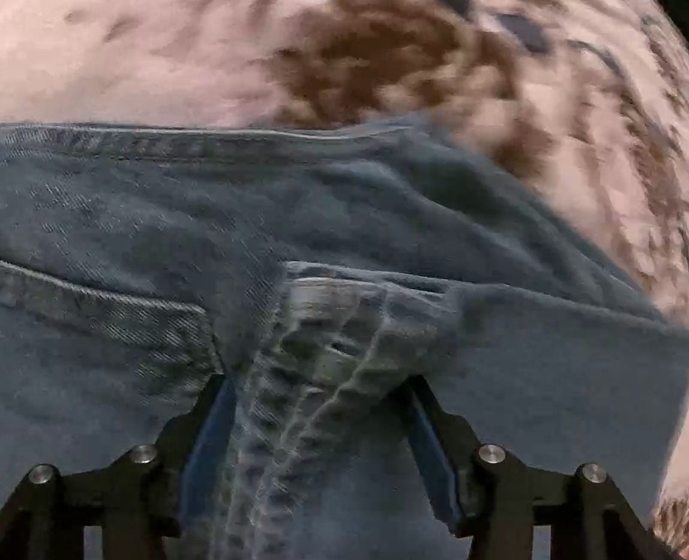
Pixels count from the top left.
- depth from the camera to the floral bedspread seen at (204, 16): 0.11 metres.
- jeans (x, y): (84, 262)
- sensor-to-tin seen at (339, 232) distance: Can't see any tin.
